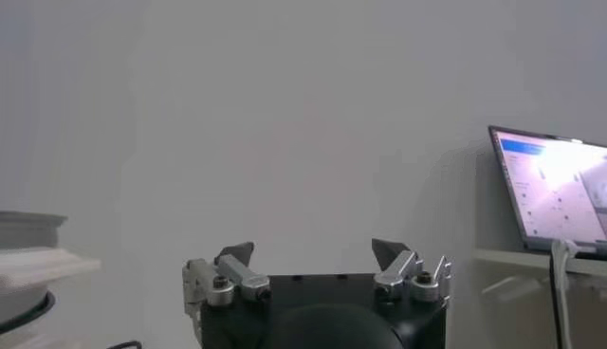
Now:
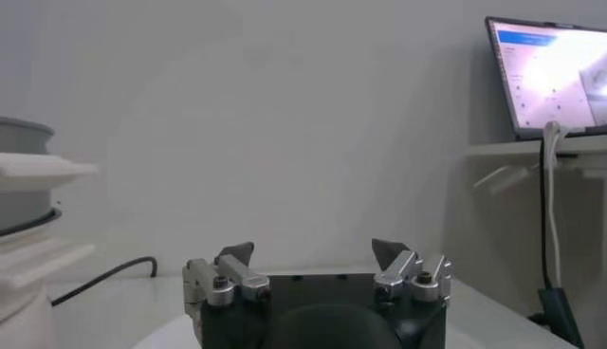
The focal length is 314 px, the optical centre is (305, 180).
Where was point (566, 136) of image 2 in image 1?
[576, 256]
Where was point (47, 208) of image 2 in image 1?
[42, 295]
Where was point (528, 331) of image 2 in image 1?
out of view
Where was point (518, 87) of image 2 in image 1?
[524, 195]
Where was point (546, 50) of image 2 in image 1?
[549, 161]
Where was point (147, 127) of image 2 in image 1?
[159, 205]
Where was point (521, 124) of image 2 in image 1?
[528, 232]
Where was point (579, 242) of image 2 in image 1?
out of view
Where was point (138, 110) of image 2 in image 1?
[154, 188]
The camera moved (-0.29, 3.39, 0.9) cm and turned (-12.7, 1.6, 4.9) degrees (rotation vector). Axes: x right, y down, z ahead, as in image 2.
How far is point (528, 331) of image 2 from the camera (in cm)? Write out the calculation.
Match in image 1: out of view, so can't triangulate
Estimated depth ~ 35.3 cm
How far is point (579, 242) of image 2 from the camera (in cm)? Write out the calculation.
Match in image 1: out of view, so can't triangulate
Estimated depth ~ 64.6 cm
